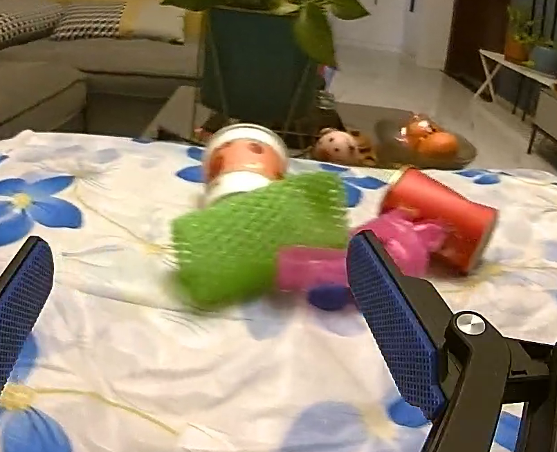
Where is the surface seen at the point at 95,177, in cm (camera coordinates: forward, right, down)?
(32.9, -15.3, -3.8)

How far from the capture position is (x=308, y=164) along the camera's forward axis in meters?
0.450

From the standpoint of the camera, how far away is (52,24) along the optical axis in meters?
1.681

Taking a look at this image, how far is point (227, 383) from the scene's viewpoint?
0.658 ft

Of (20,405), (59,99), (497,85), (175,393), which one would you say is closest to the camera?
(20,405)

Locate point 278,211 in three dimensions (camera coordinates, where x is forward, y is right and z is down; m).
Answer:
(0.256, 0.000, -0.009)

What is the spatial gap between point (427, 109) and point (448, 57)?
1819 millimetres

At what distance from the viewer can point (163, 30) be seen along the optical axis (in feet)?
5.662

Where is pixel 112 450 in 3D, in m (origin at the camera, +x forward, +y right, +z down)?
(0.157, -0.065, 0.103)

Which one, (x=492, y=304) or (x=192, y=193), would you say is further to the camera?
(x=192, y=193)

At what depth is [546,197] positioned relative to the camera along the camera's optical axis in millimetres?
392

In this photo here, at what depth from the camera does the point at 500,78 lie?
291.7 centimetres

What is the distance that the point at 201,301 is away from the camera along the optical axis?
23.6 cm

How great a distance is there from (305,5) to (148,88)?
1079mm

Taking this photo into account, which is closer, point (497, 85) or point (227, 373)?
point (227, 373)

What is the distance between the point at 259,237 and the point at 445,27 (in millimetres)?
4590

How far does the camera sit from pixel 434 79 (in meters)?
3.519

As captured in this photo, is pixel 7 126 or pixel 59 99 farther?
pixel 59 99

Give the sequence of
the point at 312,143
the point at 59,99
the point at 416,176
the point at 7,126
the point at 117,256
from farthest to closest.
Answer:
the point at 59,99
the point at 7,126
the point at 312,143
the point at 416,176
the point at 117,256

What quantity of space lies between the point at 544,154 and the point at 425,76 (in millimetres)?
1764

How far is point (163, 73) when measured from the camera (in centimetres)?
137.4

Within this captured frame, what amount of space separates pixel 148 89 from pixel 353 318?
4.465 feet

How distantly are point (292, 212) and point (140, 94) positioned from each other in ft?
4.347
